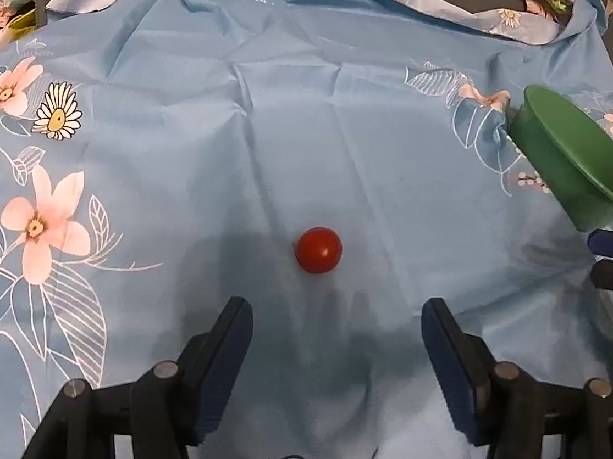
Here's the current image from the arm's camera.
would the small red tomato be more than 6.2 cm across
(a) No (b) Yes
a
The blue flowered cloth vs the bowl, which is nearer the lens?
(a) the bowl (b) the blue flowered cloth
b
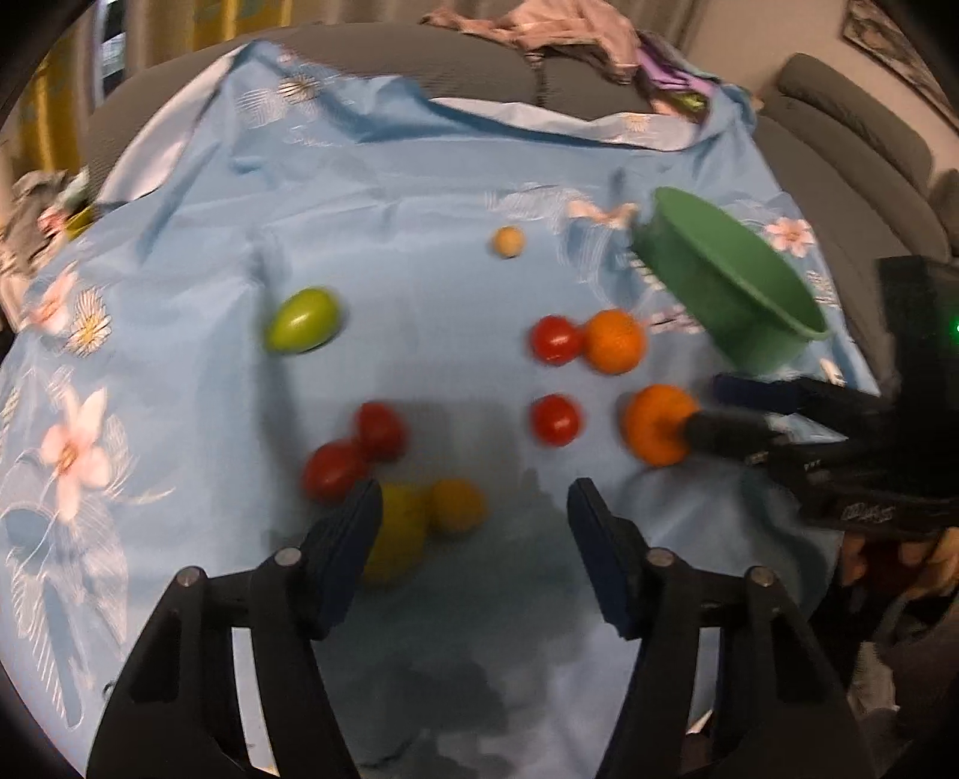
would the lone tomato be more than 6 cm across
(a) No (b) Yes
a
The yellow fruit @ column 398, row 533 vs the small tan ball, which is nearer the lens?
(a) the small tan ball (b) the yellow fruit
b
